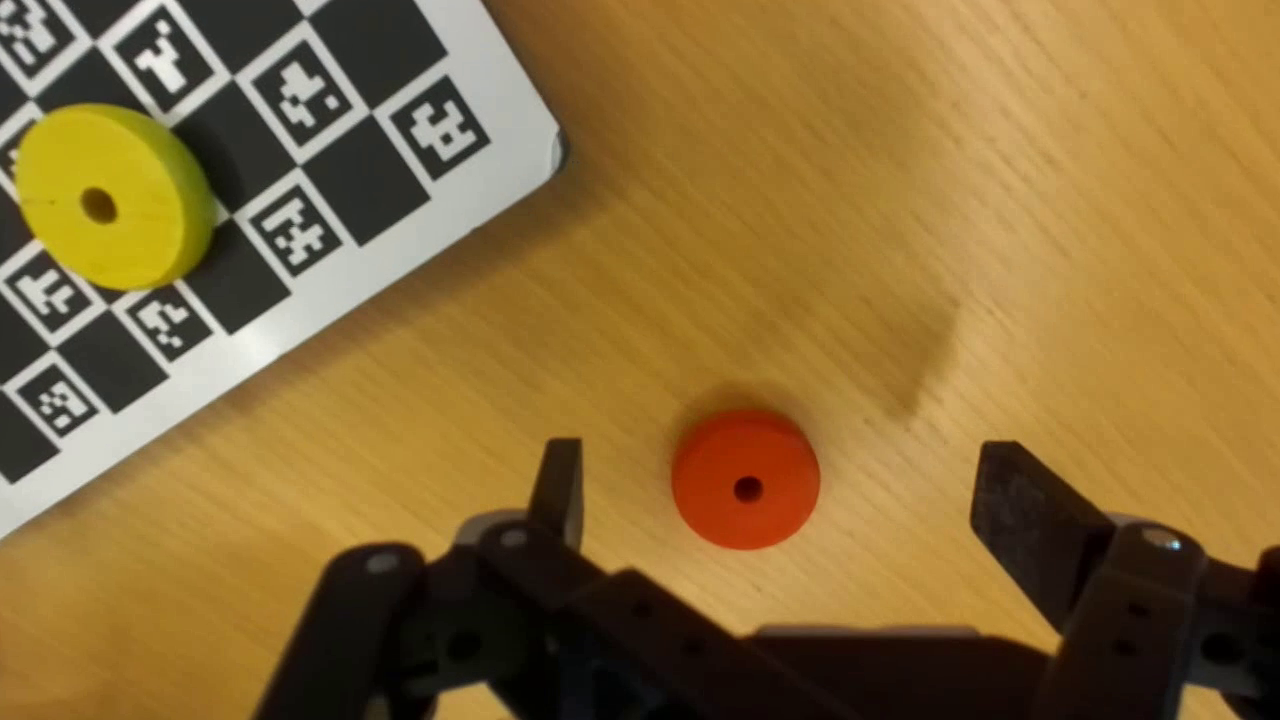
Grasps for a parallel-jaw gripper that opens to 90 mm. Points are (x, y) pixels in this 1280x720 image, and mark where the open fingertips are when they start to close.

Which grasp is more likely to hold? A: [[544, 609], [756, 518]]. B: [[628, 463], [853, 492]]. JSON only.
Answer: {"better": "B", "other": "finger_hits_object"}

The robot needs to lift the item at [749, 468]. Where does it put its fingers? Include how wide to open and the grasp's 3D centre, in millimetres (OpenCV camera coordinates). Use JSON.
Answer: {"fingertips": [[633, 493], [856, 450]], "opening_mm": 58, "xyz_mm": [26, 28, 188]}

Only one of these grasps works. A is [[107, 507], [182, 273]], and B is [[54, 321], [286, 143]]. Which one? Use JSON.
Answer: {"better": "B", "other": "finger_hits_object"}

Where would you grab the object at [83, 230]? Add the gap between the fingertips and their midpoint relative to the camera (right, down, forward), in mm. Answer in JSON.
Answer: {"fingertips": [[64, 44], [186, 327]], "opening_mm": 59, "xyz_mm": [-108, -36, 154]}

